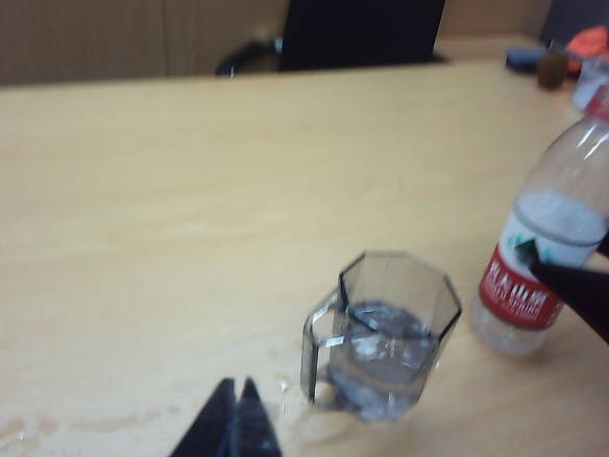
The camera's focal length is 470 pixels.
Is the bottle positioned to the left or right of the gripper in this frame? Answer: Right.
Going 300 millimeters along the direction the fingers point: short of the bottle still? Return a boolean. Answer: False
